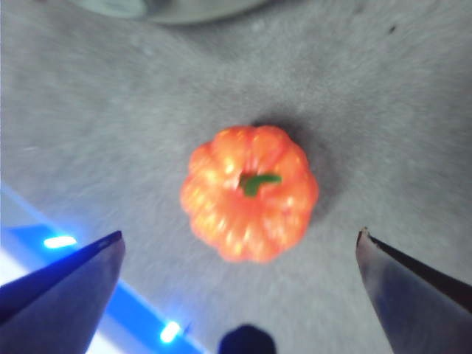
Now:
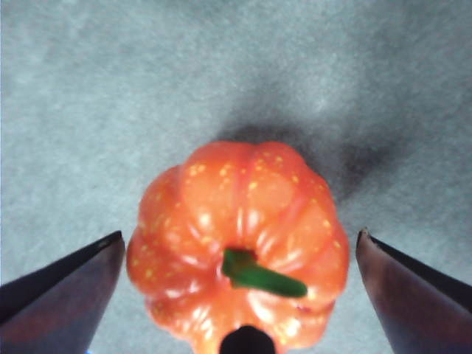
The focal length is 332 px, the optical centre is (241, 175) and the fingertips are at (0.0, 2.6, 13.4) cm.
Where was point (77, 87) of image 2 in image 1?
[149, 104]
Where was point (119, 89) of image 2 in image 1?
[176, 104]
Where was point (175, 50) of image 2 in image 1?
[211, 79]
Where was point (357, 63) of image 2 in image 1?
[322, 83]
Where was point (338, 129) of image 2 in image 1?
[312, 123]
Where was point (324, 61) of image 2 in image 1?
[302, 82]
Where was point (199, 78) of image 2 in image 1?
[225, 95]
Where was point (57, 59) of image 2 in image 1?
[137, 87]
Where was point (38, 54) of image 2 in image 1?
[125, 84]
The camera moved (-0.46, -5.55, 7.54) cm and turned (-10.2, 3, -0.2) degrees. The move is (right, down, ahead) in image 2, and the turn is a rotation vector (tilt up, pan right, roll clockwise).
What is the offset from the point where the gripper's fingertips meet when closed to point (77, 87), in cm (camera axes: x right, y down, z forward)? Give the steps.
Match in image 1: (149, 104)
Lens distortion: small
Corrected for the turn = (149, 104) rotated by (10.2, -3, 0.2) degrees = (124, 37)
Parallax in y = 37 - 87 = -50 px
Pixels from centre = 37 - 175 = -138 px
Depth = (focal length * move down - pixels from centre * move ahead) / parallax = (332 * (-5.55) - (-138) * 7.54) / (-50) = (-1842.6 - (-1040.52)) / (-50) = -802.08 / (-50) = 16.0 cm
Right of the camera = (x - centre x) * depth / focal length = (77 - 241) * 16.0 / 332 = -7.9 cm
Down from the camera = (y - centre y) * depth / focal length = (87 - 175) * 16.0 / 332 = -4.2 cm
From the fingertips = (right, down, depth) - fingertips = (-7.9, -4.2, 16.0) - (0.0, 2.6, 13.4) = (-7.9, -6.8, 2.6) cm
Between the fingers? no
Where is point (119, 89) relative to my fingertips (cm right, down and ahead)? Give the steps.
Match in image 1: (176, 104)
Lens distortion: small
Corrected for the turn = (176, 104) rotated by (10.2, -3, 0.2) degrees = (154, 37)
Parallax in y = 37 - 89 = -52 px
Pixels from centre = 37 - 175 = -138 px
Depth = (focal length * move down - pixels from centre * move ahead) / parallax = (332 * (-5.55) - (-138) * 7.54) / (-52) = (-1842.6 - (-1040.52)) / (-52) = -802.08 / (-52) = 15.4 cm
Right of the camera = (x - centre x) * depth / focal length = (119 - 241) * 15.4 / 332 = -5.7 cm
Down from the camera = (y - centre y) * depth / focal length = (89 - 175) * 15.4 / 332 = -4.0 cm
From the fingertips = (right, down, depth) - fingertips = (-5.7, -4.0, 15.4) - (0.0, 2.6, 13.4) = (-5.7, -6.6, 2.0) cm
Between the fingers? no
